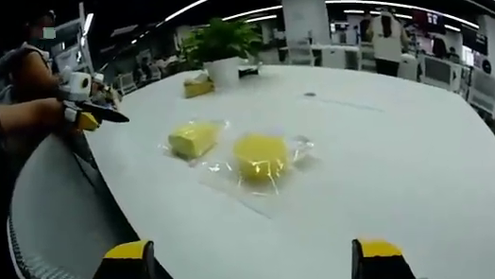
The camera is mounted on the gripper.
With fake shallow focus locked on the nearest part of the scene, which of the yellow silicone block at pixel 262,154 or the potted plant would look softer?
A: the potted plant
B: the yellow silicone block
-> A
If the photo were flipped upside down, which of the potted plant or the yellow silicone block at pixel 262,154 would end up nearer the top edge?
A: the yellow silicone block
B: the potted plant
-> A
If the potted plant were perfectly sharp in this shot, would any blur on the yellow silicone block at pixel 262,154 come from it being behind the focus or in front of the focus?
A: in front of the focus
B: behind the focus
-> A
